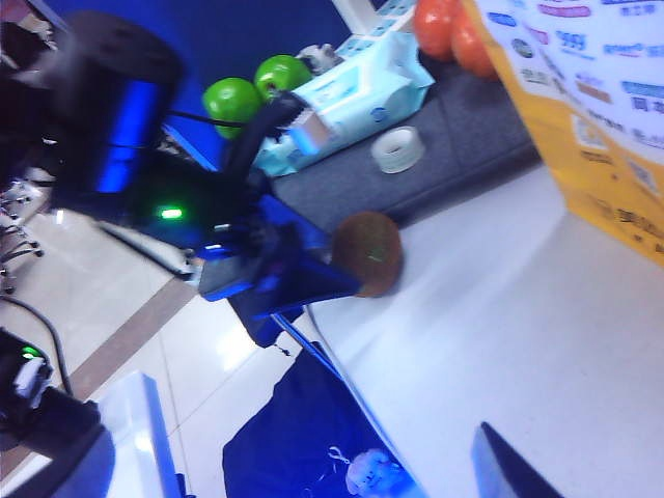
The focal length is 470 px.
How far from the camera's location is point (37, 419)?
1.478 feet

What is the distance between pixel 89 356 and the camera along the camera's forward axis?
2.26 meters

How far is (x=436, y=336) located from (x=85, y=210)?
24.1 centimetres

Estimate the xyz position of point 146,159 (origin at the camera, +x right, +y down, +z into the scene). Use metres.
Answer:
(-0.109, -0.050, 0.269)

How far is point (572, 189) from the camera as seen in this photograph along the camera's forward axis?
30.6 centimetres

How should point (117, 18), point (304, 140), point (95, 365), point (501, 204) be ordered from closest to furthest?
1. point (117, 18)
2. point (304, 140)
3. point (501, 204)
4. point (95, 365)

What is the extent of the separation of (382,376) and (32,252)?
12.944 ft

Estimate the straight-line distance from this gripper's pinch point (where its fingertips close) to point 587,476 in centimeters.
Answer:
20.8

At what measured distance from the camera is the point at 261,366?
1539 millimetres

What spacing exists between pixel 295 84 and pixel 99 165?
42.8 centimetres

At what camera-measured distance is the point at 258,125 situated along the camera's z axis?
1.000 feet

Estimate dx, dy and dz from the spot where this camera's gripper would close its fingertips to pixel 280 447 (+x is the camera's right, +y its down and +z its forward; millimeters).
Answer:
(-121, 416, 976)

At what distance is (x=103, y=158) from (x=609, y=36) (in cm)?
23.8

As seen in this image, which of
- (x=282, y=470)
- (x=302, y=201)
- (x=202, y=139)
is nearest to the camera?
(x=302, y=201)

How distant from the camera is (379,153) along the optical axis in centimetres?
45.1

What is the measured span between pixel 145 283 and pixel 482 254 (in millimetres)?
2269

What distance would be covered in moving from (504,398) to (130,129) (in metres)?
0.26

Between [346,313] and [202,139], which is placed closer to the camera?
[346,313]

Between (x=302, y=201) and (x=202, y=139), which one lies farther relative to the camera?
(x=202, y=139)

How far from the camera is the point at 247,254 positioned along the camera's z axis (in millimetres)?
285

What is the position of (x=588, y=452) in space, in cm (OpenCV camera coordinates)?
(12.8, 10.5, 24.2)

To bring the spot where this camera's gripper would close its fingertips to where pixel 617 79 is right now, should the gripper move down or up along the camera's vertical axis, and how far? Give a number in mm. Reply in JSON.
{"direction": "up", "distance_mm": 99}

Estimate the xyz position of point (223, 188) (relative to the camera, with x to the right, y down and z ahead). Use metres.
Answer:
(-0.073, -0.038, 0.299)

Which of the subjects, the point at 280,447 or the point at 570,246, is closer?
the point at 570,246

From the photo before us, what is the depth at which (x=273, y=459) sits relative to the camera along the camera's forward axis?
3.488 ft

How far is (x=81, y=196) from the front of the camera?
266 millimetres

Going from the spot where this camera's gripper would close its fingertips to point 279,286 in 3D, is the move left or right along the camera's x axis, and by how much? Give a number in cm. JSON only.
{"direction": "left", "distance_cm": 2.8}
